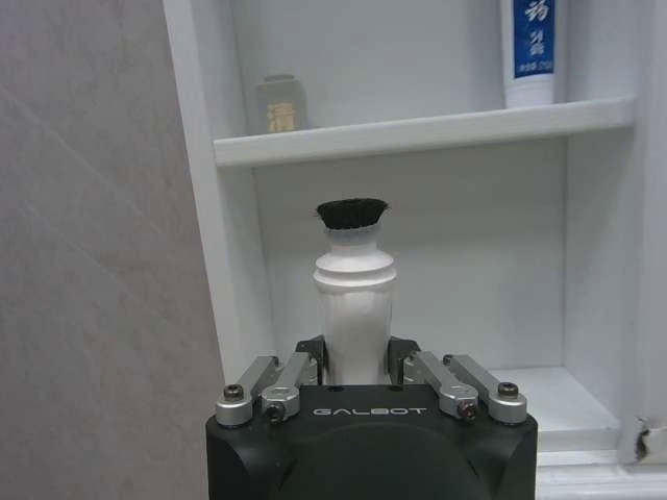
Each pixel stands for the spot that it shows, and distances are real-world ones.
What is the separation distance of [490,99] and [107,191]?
12.38 inches

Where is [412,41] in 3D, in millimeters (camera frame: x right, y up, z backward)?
(56, 154, -293)

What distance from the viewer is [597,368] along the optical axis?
28.1 centimetres

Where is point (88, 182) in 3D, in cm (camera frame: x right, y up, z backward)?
(-21.0, 6.2, -34.6)

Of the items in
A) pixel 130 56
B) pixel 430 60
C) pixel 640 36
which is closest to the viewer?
pixel 640 36

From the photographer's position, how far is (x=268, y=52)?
0.991 feet

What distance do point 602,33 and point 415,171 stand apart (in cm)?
14.1

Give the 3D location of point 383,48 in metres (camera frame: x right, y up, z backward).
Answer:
(0.035, 0.150, -0.295)

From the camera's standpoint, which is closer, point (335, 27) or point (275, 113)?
point (275, 113)

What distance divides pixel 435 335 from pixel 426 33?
9.16 inches

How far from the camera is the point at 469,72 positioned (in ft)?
0.958

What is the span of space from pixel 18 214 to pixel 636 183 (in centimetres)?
46.6

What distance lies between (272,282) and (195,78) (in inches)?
6.55

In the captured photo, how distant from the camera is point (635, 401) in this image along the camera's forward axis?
24.3 centimetres

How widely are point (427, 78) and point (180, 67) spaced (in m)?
0.169

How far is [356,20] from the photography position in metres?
0.294

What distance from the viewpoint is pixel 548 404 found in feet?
0.956

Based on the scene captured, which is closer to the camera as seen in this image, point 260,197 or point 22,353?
point 260,197

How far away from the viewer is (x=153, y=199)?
345mm

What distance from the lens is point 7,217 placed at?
0.357 metres

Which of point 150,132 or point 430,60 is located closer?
point 430,60

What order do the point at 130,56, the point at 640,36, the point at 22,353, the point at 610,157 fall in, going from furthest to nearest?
the point at 22,353 > the point at 130,56 > the point at 610,157 > the point at 640,36

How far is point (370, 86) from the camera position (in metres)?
0.300
